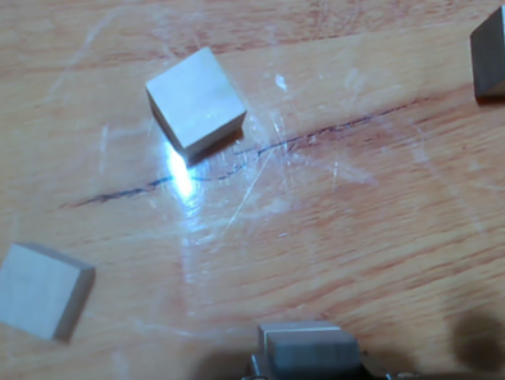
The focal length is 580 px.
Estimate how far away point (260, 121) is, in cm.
25.8
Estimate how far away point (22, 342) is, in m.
0.254
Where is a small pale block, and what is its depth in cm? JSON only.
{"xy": [36, 299], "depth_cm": 22.5}
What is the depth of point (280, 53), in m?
0.259
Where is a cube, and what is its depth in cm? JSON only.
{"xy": [199, 109], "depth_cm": 22.8}
